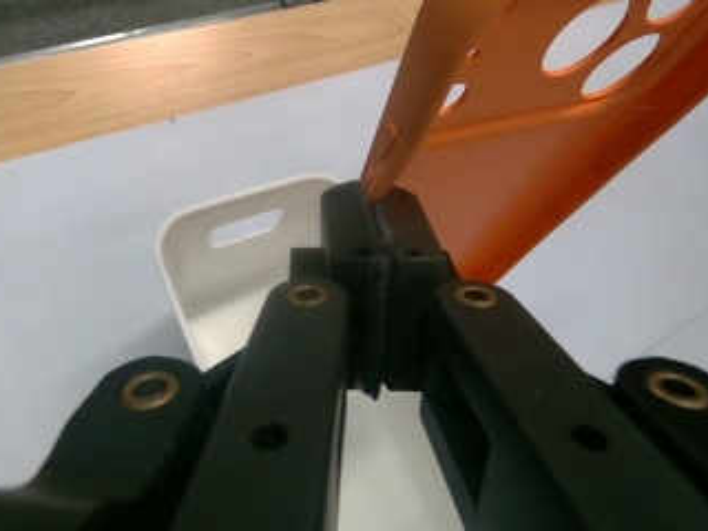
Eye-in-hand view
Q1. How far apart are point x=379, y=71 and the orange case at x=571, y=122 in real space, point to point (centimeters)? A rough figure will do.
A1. 29 cm.

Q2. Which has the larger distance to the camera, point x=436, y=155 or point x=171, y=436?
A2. Point x=436, y=155.

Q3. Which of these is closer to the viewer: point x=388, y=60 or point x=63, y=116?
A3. Point x=63, y=116.

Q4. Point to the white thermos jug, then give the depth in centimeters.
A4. Can't see any white thermos jug.

